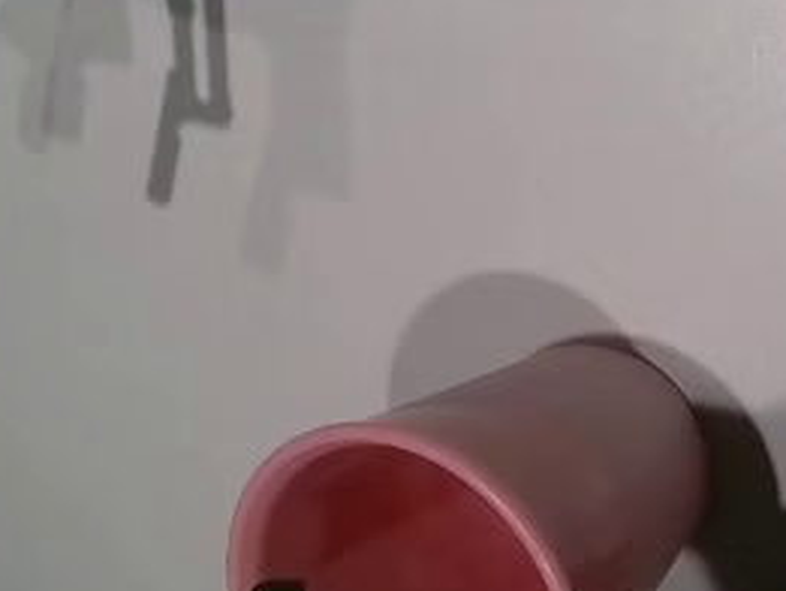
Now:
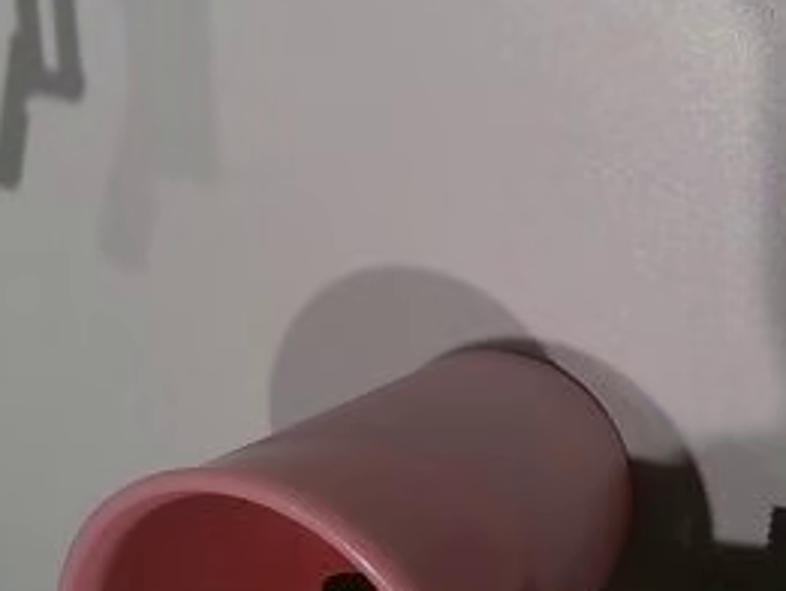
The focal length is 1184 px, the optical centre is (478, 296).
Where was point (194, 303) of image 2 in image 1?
[327, 307]
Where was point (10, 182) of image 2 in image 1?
[163, 198]
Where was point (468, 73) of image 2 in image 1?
[580, 95]
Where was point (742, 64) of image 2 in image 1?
out of view
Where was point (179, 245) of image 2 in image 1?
[315, 255]
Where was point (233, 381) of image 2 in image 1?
[361, 379]
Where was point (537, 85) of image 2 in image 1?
[642, 105]
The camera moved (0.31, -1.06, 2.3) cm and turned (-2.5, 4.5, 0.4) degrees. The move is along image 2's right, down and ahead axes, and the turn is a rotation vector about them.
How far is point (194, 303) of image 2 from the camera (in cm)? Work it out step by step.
In image 1: (327, 307)
Lens distortion: small
With the camera's turn undone = (327, 307) rotated by (2.5, -4.5, -0.4) degrees = (231, 256)
Parallax in y = 256 - 303 = -47 px
Pixels from centre = 256 - 296 = -40 px
Depth = (focal length * move down - pixels from centre * move ahead) / parallax = (1184 * (-1.06) - (-40) * 2.3) / (-47) = (-1255.04 - (-92)) / (-47) = -1163.04 / (-47) = 24.7 cm
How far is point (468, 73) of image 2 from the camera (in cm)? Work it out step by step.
In image 1: (580, 95)
Lens distortion: small
With the camera's turn undone = (580, 95) rotated by (2.5, -4.5, -0.4) degrees = (486, 42)
Parallax in y = 42 - 73 = -31 px
Pixels from centre = 42 - 296 = -254 px
Depth = (focal length * move down - pixels from centre * move ahead) / parallax = (1184 * (-1.06) - (-254) * 2.3) / (-31) = (-1255.04 - (-584.2)) / (-31) = -670.84 / (-31) = 21.6 cm
